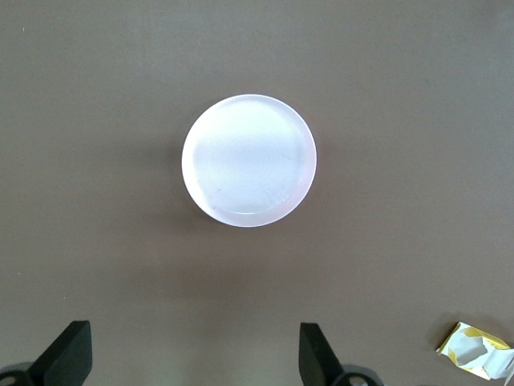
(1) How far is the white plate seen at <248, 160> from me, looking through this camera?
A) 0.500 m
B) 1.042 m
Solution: A
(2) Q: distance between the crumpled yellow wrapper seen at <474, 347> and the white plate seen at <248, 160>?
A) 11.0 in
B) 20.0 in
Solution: B
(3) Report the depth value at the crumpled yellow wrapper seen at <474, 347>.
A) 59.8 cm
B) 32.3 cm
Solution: A
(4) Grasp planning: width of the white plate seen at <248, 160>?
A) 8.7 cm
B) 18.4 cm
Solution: B
